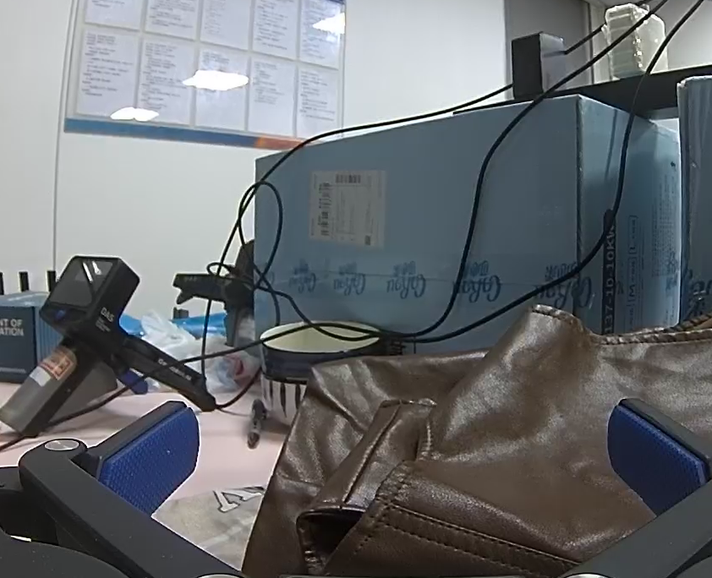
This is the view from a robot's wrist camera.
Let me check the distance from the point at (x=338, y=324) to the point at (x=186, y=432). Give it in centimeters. 49.3 centimeters
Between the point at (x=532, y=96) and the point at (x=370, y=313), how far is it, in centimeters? 26.1 centimeters
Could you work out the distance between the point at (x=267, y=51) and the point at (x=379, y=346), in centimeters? 210.1 centimeters
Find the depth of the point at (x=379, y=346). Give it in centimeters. 56.5 centimeters
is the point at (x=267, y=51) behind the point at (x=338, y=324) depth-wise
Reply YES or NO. YES
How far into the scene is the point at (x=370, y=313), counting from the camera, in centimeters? 61.3 centimeters
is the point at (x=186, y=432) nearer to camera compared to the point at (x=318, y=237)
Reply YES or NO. YES
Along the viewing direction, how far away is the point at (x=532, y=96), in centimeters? 56.7 centimeters
